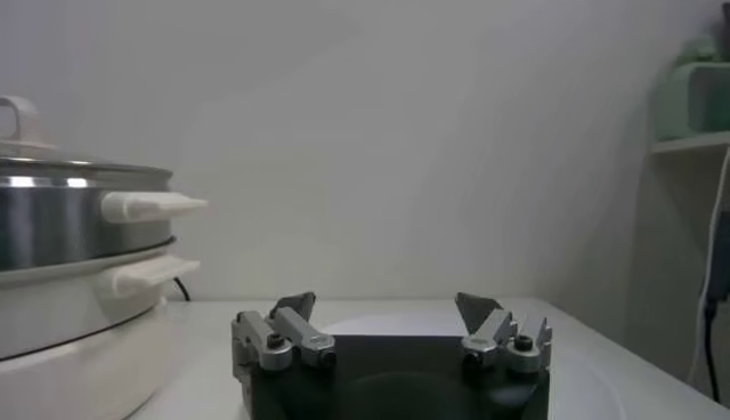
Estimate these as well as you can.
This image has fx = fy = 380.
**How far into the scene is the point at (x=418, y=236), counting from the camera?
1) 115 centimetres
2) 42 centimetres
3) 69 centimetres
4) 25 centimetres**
3

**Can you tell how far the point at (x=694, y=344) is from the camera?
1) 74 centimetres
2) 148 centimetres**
1

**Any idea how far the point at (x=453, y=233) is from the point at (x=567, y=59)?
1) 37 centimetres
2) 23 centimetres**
1

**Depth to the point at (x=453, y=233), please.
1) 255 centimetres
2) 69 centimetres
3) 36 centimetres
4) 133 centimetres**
2

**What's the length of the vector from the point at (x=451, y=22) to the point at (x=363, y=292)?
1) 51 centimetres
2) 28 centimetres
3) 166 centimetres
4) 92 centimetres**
1

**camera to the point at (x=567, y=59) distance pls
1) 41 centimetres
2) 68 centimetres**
2

